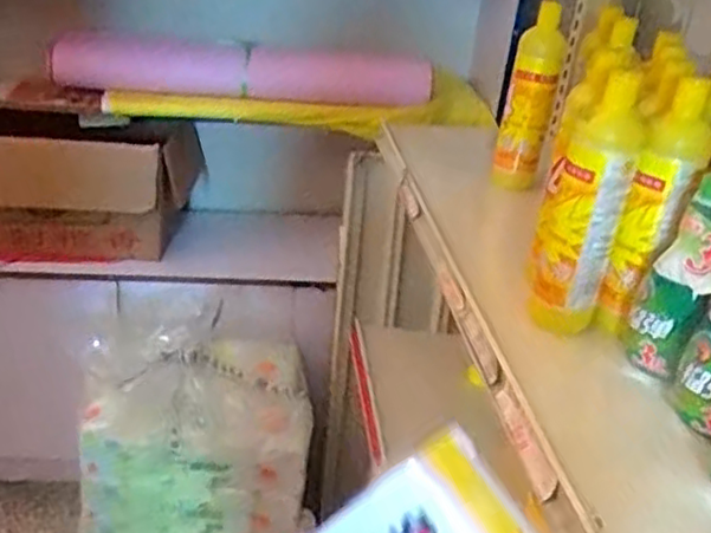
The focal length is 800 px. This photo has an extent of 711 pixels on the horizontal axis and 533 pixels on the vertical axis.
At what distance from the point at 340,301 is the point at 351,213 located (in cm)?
18.9

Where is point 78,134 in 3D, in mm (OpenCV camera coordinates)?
(-552, -264, 1563)

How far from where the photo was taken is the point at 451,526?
0.640ft

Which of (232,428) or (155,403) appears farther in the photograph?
(232,428)

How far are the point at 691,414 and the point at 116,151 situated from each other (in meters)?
1.330

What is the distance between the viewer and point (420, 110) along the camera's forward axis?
5.243ft

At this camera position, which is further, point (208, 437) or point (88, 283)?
point (88, 283)

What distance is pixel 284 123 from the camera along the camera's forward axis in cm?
164.0

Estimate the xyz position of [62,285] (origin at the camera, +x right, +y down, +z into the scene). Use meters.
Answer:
(-0.606, 0.039, 1.624)

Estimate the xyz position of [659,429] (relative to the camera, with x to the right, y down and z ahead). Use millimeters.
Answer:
(239, 128, 638)

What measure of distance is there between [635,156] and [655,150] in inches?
0.69

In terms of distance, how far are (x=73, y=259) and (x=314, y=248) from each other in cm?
52.0

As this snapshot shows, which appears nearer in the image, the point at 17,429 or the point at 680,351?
the point at 680,351

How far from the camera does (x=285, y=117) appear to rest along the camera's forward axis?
1614mm

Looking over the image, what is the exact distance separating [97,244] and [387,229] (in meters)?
0.593

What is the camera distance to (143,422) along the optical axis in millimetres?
1350

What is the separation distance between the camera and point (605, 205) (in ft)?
2.152

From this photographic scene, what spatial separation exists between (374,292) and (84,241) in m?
0.608

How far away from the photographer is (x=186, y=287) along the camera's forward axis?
162.4 centimetres

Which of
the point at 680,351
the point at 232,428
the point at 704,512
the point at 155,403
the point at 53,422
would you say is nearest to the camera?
the point at 704,512

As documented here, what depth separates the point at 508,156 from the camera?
101.6cm

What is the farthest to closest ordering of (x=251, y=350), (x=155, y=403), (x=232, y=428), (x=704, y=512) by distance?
(x=251, y=350), (x=232, y=428), (x=155, y=403), (x=704, y=512)

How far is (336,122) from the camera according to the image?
1620 mm
